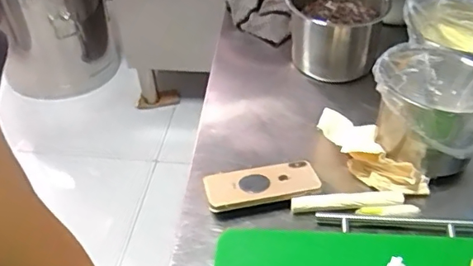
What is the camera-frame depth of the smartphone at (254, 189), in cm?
64.8
